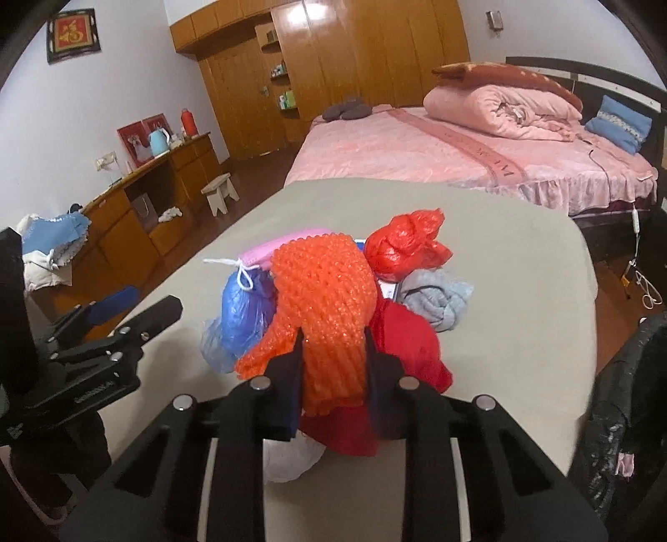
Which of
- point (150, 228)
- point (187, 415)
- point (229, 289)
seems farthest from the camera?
point (150, 228)

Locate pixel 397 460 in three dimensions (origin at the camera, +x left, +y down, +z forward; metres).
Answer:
(-0.041, 0.122, 0.130)

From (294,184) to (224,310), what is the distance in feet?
1.315

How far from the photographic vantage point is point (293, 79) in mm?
2351

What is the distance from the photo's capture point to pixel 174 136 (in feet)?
5.752

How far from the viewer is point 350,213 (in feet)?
1.246

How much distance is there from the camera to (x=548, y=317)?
172 mm

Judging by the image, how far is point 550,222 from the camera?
26.1 cm

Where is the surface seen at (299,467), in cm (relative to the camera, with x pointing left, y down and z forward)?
(2.1, 11.7, 12.0)

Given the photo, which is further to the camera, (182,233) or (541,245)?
(182,233)

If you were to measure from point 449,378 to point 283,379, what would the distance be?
0.421ft

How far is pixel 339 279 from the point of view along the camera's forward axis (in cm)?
14.2

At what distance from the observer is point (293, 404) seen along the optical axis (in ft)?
0.242

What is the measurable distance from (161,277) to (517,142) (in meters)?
1.893

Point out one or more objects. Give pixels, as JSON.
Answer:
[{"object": "orange foam net", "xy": [323, 300]}]

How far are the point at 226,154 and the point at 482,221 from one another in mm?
3985

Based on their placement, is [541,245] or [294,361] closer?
[294,361]

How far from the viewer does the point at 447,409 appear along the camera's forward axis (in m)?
0.065
